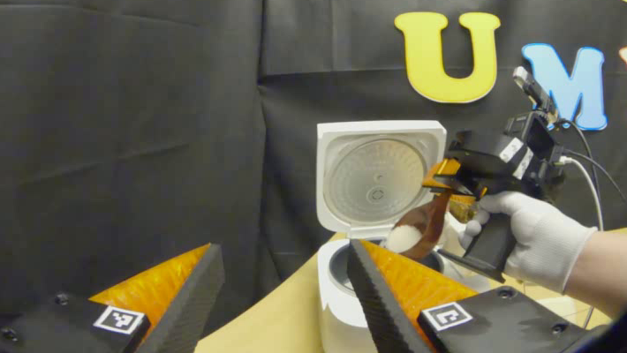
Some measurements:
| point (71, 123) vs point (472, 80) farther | Point (472, 80) |
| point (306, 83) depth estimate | 0.965m |
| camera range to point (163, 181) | 0.739m |
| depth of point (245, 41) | 0.918m |
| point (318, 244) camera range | 1.137m |
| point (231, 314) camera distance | 1.031m |
